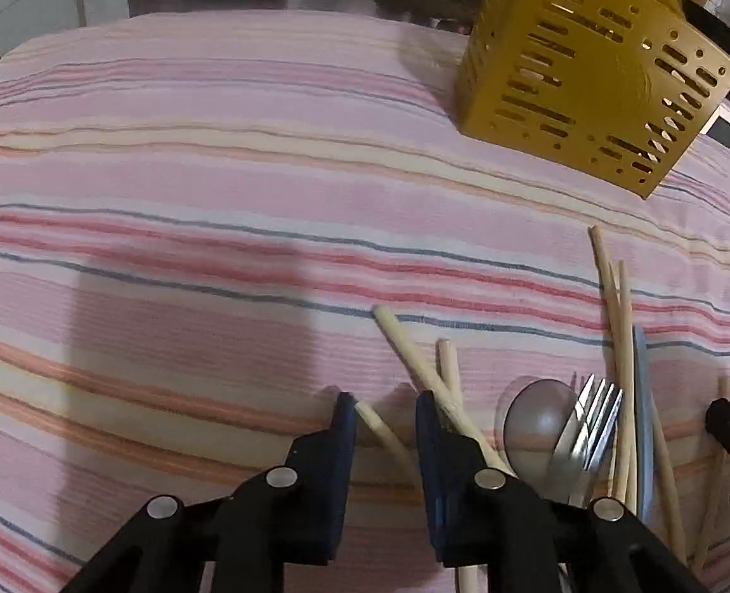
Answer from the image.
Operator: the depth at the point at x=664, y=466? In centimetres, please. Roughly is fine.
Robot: The point at x=664, y=466 sits about 12 cm away.
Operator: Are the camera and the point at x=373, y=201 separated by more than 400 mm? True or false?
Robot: False
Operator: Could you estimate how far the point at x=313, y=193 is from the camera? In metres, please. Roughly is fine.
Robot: Approximately 0.17 m.
